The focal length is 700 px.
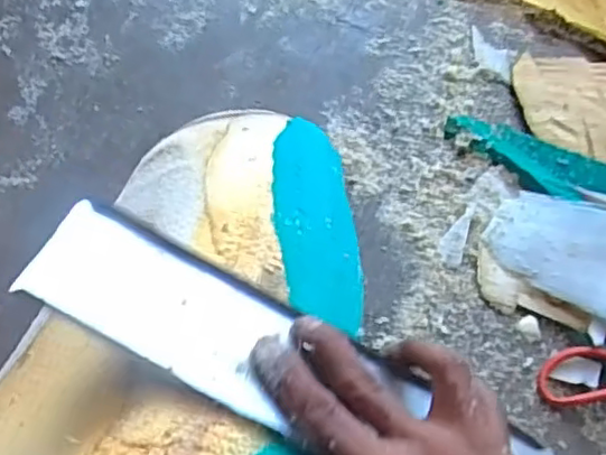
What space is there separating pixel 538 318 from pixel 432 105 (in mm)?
260

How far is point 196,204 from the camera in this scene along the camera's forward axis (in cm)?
47.0

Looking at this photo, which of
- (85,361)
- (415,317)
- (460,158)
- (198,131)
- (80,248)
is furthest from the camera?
(460,158)

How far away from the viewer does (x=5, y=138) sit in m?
0.74

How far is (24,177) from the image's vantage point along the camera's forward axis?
0.72m

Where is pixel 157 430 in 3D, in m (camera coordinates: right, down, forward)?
(-0.067, 0.093, 0.318)

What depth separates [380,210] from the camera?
0.72 metres

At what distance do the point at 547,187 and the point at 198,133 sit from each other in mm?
362

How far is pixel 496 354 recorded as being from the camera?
2.140 feet

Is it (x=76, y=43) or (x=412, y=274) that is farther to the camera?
(x=76, y=43)

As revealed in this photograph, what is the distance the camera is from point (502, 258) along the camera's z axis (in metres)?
0.69

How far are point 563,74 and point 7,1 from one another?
2.177 feet

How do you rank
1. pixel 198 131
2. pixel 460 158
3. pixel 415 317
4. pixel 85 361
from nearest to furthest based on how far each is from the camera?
pixel 85 361 → pixel 198 131 → pixel 415 317 → pixel 460 158

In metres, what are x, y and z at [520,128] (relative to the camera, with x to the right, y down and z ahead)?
(0.230, -0.106, 0.767)

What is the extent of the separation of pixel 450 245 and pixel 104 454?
461 millimetres

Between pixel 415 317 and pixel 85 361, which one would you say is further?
pixel 415 317

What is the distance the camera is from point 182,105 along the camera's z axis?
0.78 metres

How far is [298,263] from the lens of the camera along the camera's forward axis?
1.428ft

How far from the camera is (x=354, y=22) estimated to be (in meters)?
0.84

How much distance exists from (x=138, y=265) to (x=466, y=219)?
430mm

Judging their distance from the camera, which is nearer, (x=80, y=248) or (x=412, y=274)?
(x=80, y=248)

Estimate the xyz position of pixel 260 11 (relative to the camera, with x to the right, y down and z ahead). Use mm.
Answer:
(-52, -260, 844)

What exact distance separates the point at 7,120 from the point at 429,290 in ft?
1.59
